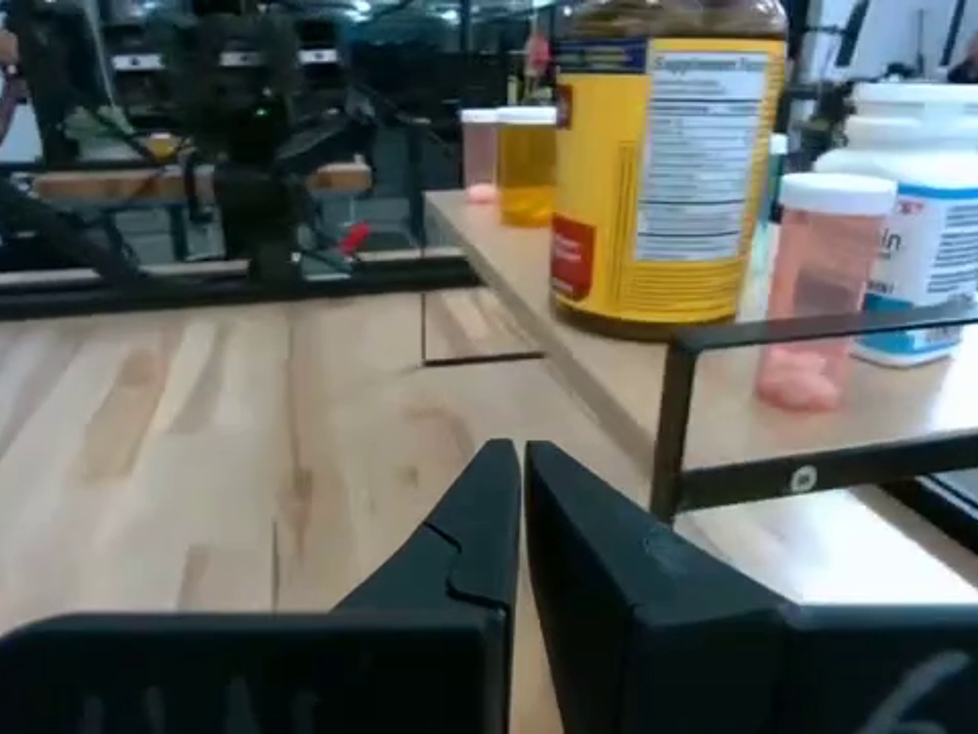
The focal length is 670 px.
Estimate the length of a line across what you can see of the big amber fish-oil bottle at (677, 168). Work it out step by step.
Physical span ≈ 6.6 cm
Opposite edges: (558, 165), (765, 171)
Span in the image = √((765 − 558)² + (171 − 165)²) = 207 px
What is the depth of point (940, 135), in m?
0.190
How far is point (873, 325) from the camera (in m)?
0.168
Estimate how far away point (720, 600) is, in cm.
6.0
